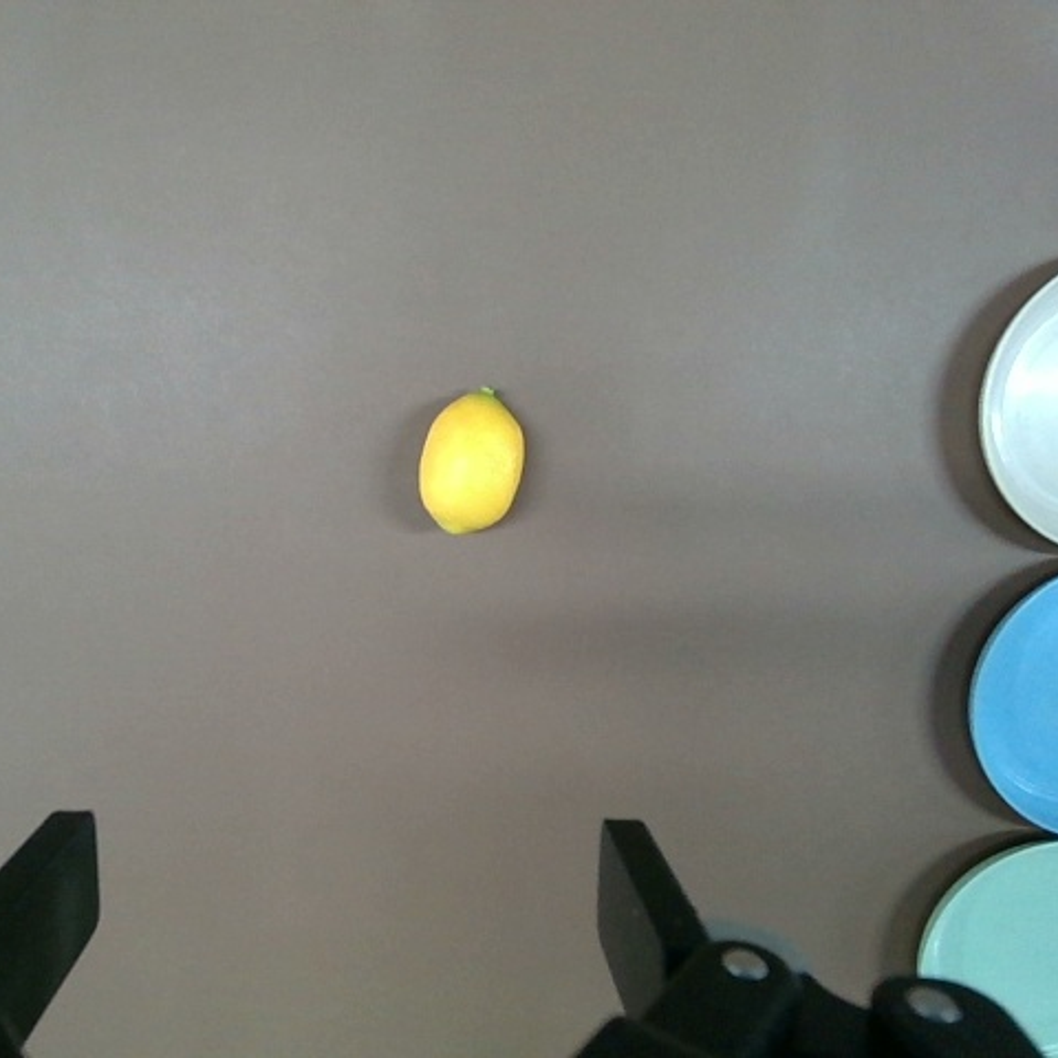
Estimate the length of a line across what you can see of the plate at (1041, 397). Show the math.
True size ≈ 15.6 cm
Edges: (1041, 289), (1041, 532)
Apparent size = 532 − 289 = 243 px
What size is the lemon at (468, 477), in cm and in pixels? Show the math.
True size ≈ 9.3 cm
Edges: (455, 531), (490, 388)
Apparent size = √((490 − 455)² + (531 − 388)²) = 147 px
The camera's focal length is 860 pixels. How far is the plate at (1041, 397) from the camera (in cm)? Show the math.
Distance from the camera = focal length × true size ÷ apparent size = 860 × 15.6 ÷ 243 = 55.2 cm
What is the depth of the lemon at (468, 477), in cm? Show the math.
Distance from the camera = focal length × true size ÷ apparent size = 860 × 9.3 ÷ 147 = 54.4 cm
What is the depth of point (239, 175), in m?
0.544
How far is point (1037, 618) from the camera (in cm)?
56.8
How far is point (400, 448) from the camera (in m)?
0.568
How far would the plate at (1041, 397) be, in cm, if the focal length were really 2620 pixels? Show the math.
Distance from the camera = focal length × true size ÷ apparent size = 2620 × 15.6 ÷ 243 = 168.2 cm
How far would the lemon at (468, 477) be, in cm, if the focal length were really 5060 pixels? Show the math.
Distance from the camera = focal length × true size ÷ apparent size = 5060 × 9.3 ÷ 147 = 320.1 cm
